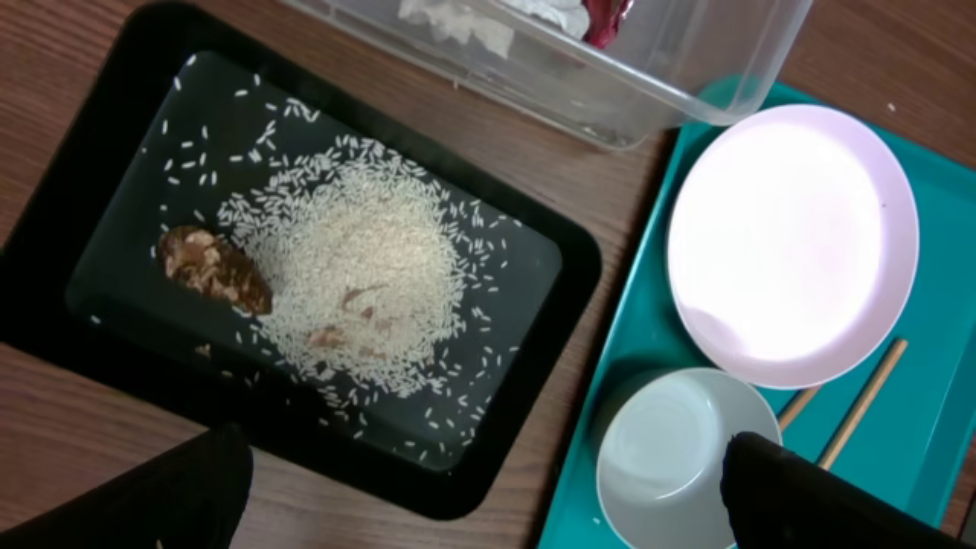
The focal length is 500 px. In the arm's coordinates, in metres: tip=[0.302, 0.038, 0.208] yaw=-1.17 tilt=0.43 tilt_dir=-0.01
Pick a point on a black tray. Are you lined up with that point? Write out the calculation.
Black tray: pixel (99, 317)
Going straight down, the gripper lands at: (425, 308)
Gap right in the picture ≈ -0.181 m
Gap up in the picture ≈ -0.004 m
Picture right, in the arm's axes = (cos(yaw), sin(yaw)) = (cos(-1.17), sin(-1.17)) = (0.390, -0.921)
Picture up, in the arm's axes = (-sin(yaw), cos(yaw)) = (0.921, 0.390)
Move = gap right × picture right + gap up × picture up = -0.181 × (0.390, -0.921) + (-0.004) × (0.921, 0.390) = (-0.074, 0.165) m
New position = tip + move = (0.302, 0.038) + (-0.074, 0.165) = (0.228, 0.203) m
Length of the move = √((-0.074)² + 0.165²) = 0.181 m
Lined up (within 0.02 m)? 0.181 ≥ 0.02, so no
